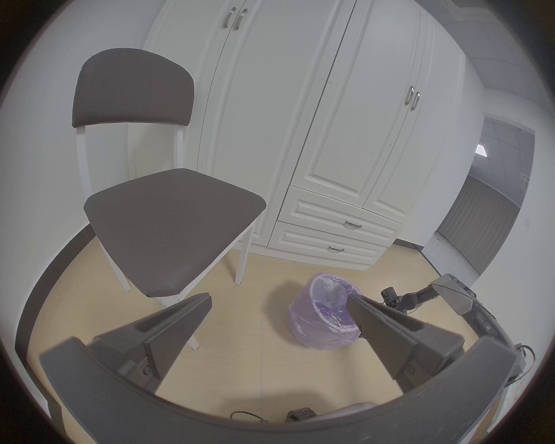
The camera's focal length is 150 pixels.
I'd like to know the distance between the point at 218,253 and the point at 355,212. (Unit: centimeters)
About 69.7 cm apart.
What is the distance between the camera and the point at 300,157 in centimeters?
Its depth is about 57.0 cm.
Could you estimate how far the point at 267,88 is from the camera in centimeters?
Roughly 42.2 cm from the viewpoint.
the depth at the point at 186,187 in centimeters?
Looks like 36.4 cm.
